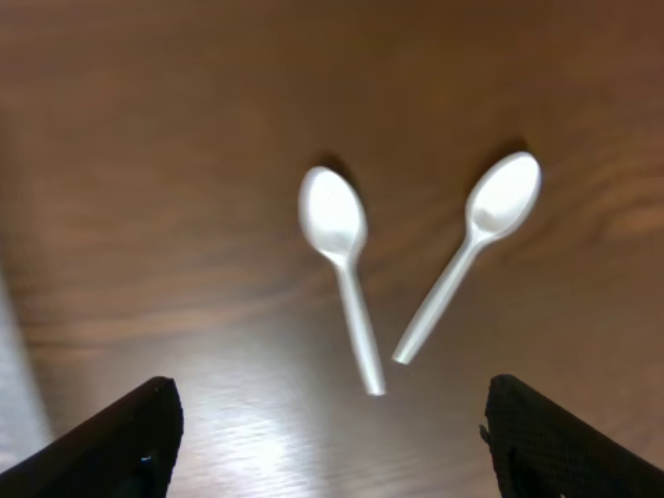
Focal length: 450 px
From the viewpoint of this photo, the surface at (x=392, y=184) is 0.311 m away.
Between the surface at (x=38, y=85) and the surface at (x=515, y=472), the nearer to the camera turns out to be the surface at (x=515, y=472).
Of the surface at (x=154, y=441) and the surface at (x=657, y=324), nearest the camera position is the surface at (x=154, y=441).
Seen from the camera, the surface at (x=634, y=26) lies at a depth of 0.305 m.
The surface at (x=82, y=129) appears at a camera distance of 0.294 m.
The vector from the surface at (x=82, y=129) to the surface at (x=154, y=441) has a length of 0.276 m.
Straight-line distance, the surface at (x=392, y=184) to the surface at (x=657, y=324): 0.227 m.
